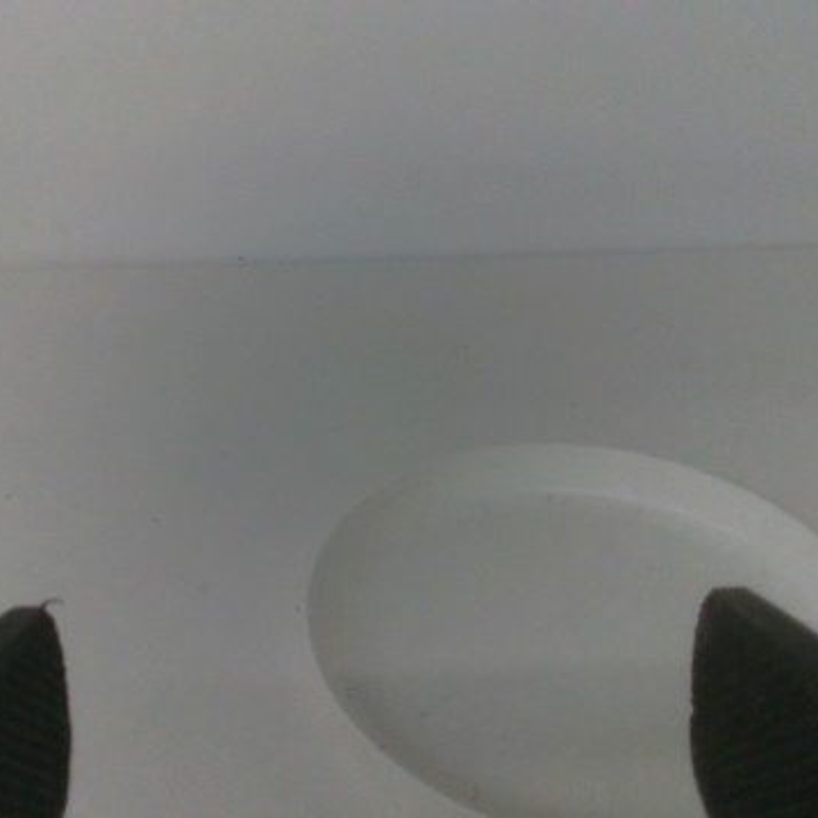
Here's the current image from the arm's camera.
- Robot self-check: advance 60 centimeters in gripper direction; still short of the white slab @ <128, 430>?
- No
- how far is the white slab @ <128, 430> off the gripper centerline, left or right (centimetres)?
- 10.5 centimeters left
